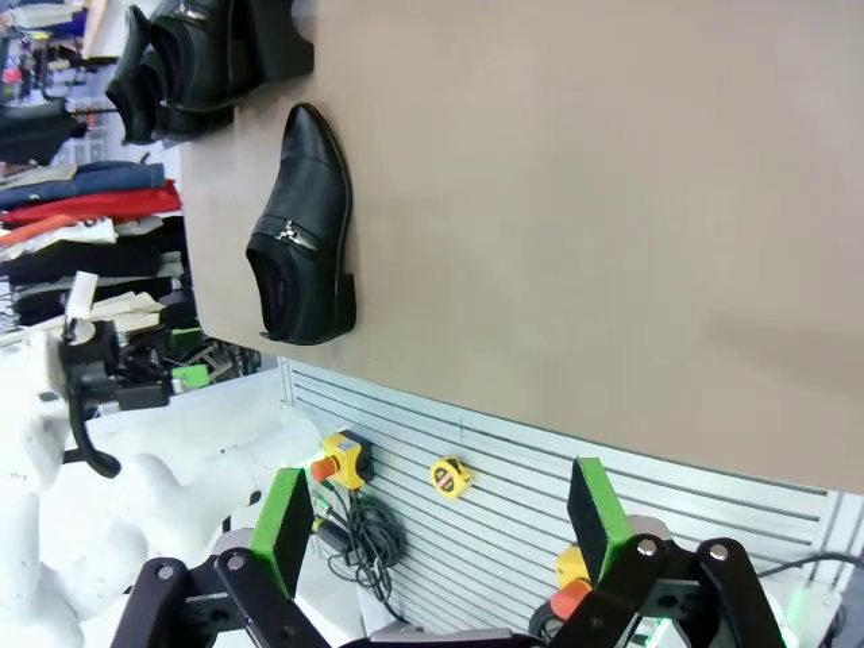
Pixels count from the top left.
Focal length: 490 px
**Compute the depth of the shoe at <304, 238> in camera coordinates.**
19.2 inches from the camera.

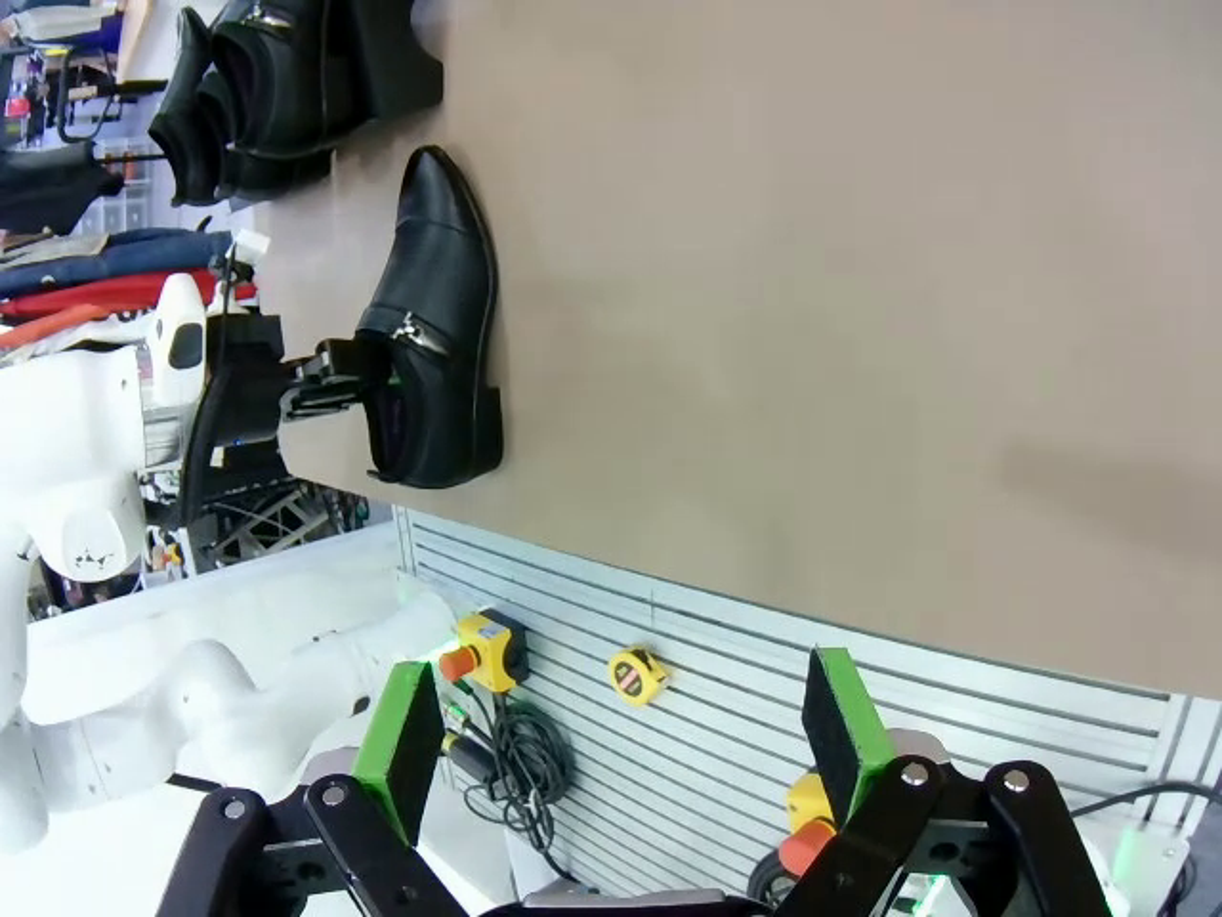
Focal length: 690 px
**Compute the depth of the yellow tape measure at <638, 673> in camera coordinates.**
26.7 inches from the camera.

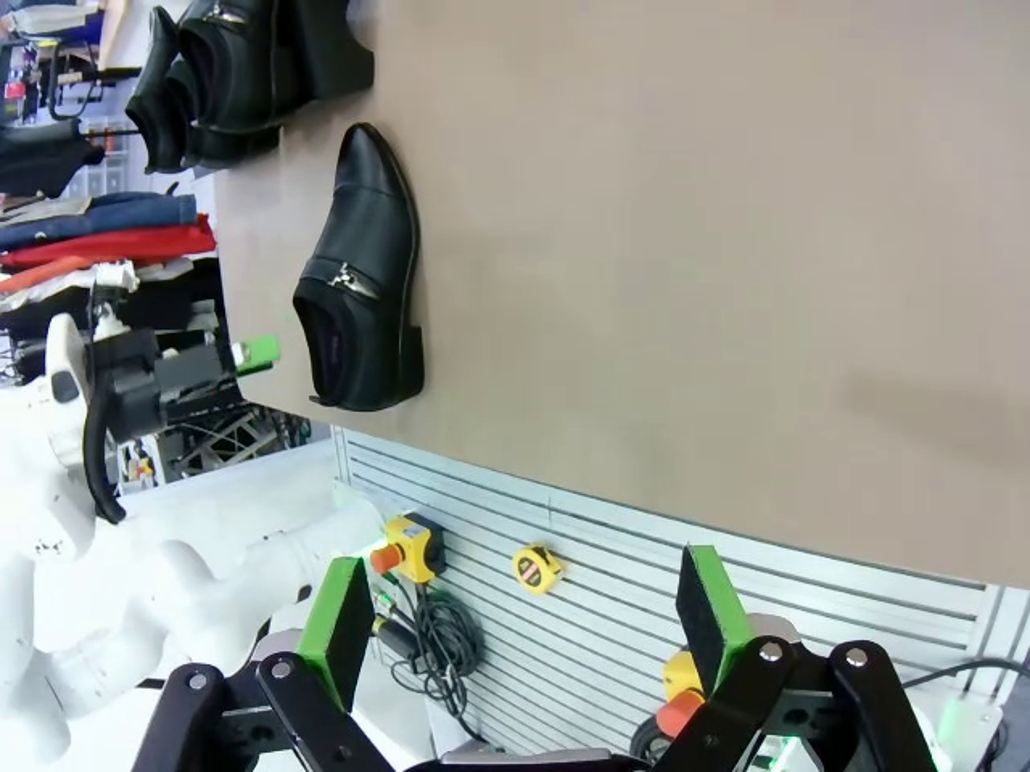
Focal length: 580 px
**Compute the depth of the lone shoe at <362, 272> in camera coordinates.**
19.2 inches from the camera.

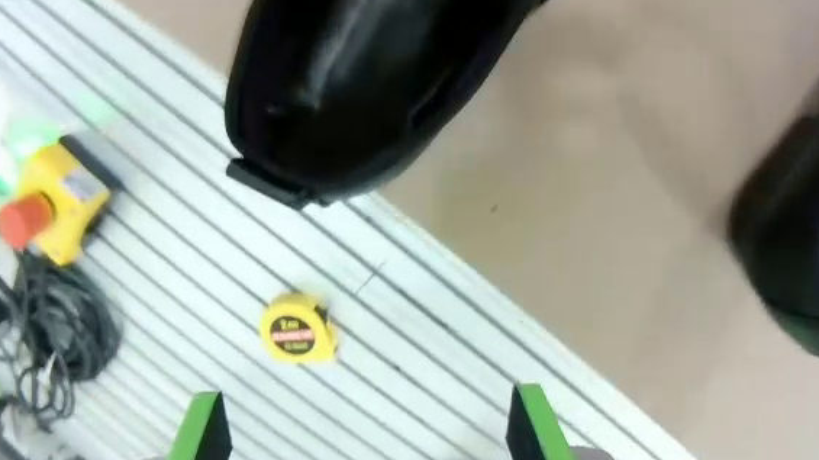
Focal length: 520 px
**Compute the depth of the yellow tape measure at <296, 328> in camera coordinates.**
16.7 inches from the camera.

